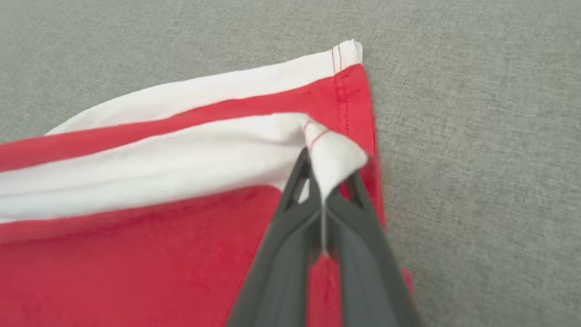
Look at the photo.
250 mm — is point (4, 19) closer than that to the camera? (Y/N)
N
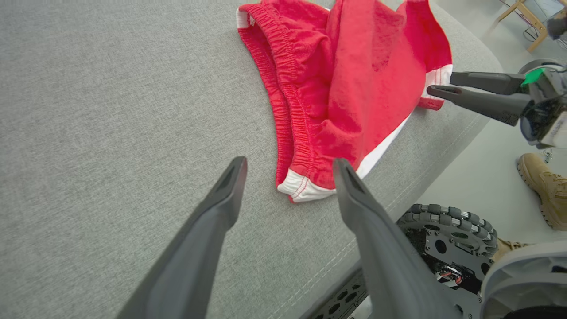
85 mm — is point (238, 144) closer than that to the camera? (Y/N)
N
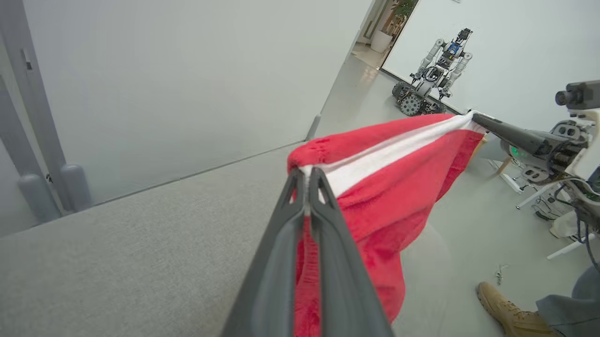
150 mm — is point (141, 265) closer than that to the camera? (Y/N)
N
